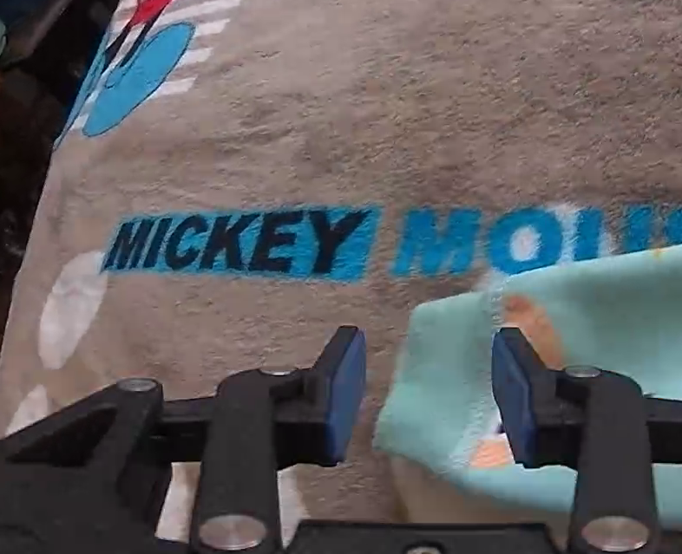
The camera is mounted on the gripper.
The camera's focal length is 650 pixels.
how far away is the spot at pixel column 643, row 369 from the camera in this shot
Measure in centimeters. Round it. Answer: Approx. 18 cm
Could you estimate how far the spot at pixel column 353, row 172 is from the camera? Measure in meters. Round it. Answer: Approx. 0.28 m
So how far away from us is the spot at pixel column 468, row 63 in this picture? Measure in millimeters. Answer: Approx. 272 mm
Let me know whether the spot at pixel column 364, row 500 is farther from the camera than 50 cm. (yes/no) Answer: No
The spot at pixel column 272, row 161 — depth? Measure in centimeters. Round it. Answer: Approx. 30 cm
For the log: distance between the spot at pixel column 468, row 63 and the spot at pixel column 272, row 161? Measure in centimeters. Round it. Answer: Approx. 10 cm
